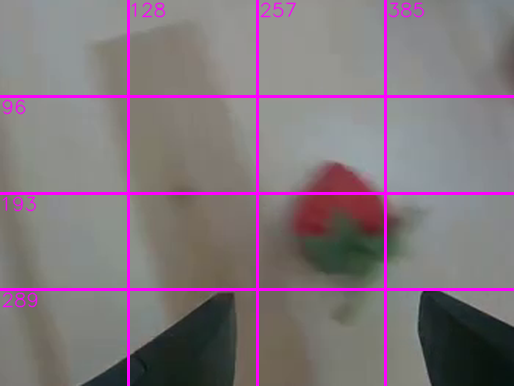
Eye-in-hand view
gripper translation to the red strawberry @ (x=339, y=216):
right 0.01 meters; up 0.01 meters; forward 0.03 meters
